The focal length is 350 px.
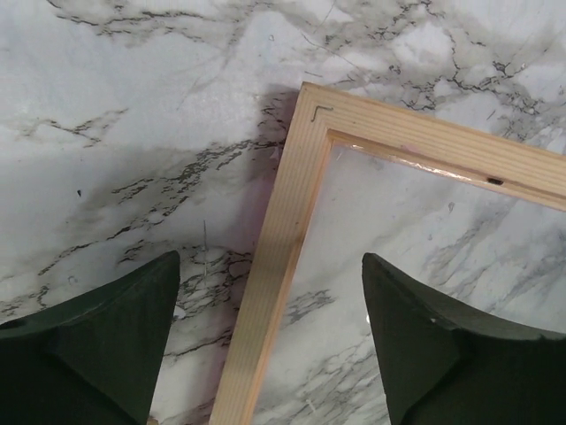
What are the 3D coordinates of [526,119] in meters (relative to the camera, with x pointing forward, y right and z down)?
(0.246, 0.173, -0.070)

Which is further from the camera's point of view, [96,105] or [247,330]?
[247,330]

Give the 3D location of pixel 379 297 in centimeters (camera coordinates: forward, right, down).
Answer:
(12.1, 3.3, 2.8)

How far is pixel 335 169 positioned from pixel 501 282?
8.48 inches

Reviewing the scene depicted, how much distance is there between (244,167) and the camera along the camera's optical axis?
6.14 inches

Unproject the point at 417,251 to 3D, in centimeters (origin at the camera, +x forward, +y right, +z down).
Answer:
(23.1, 8.8, 2.3)

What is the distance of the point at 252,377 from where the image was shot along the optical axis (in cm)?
16.7

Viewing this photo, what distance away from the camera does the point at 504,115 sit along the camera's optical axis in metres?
0.234

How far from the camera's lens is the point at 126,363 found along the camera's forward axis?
0.326ft

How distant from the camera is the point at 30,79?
0.112 metres

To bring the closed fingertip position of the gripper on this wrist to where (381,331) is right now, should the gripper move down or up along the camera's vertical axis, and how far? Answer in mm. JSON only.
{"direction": "down", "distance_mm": 21}

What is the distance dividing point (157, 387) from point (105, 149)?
11.5 cm

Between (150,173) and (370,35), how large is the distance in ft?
0.399

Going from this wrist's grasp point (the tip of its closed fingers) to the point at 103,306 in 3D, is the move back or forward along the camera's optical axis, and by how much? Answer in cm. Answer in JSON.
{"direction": "back", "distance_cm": 6.1}

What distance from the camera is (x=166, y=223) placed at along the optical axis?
147 millimetres

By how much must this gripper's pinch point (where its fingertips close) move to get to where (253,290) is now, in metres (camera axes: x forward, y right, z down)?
(0.009, -0.008, 0.015)

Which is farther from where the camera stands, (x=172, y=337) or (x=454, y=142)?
(x=172, y=337)

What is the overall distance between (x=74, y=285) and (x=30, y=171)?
0.153 feet

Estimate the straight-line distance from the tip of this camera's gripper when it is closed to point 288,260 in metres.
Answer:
0.010

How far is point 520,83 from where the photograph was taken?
231mm

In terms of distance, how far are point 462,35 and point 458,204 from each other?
0.105m

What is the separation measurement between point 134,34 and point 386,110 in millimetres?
98

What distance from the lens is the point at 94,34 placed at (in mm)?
117

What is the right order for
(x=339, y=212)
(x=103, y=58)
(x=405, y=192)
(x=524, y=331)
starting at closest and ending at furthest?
(x=524, y=331), (x=103, y=58), (x=339, y=212), (x=405, y=192)

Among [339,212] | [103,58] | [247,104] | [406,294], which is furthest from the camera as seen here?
[339,212]

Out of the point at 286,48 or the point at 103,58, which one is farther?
the point at 286,48

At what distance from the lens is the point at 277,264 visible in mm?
155
